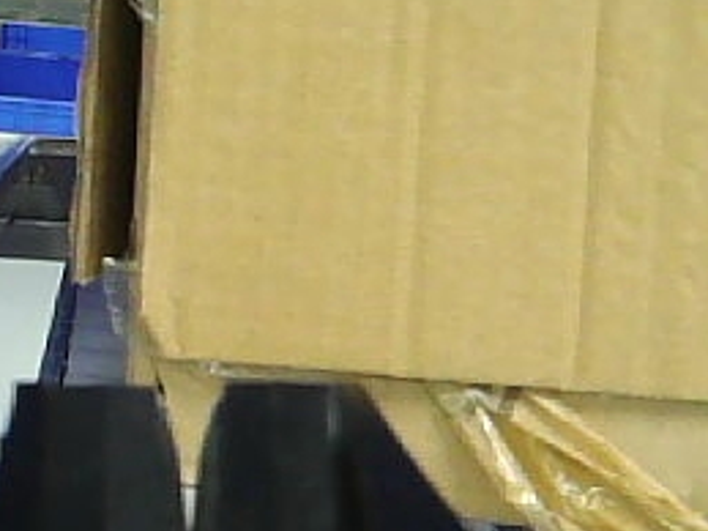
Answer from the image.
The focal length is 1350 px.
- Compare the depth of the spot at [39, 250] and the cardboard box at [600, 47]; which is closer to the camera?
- The cardboard box at [600, 47].
